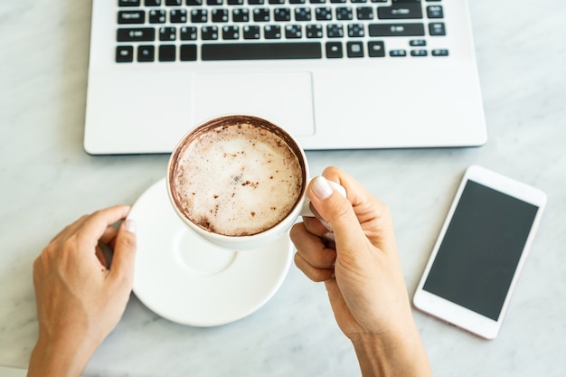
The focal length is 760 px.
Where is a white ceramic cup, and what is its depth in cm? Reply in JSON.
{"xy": [259, 236], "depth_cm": 51.6}
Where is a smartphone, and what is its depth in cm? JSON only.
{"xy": [480, 252], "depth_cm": 67.4}
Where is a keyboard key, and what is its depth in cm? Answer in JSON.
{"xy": [261, 51], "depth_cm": 70.3}
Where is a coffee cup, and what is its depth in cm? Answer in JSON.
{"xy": [239, 182], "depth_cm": 55.0}
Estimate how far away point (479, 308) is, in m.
0.661
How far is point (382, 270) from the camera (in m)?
0.595
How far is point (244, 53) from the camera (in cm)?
70.2
